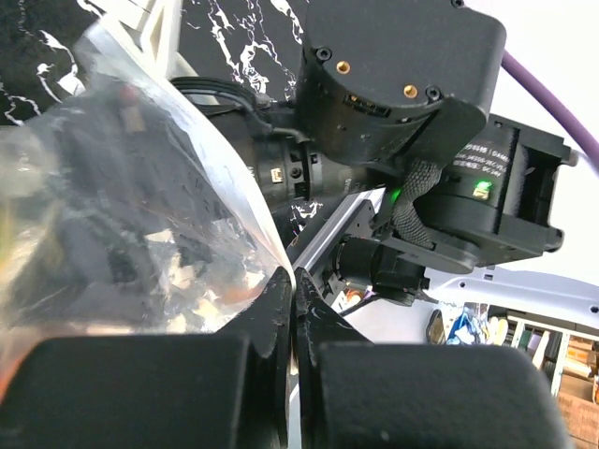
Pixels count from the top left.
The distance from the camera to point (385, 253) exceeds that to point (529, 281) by 11.7 centimetres.
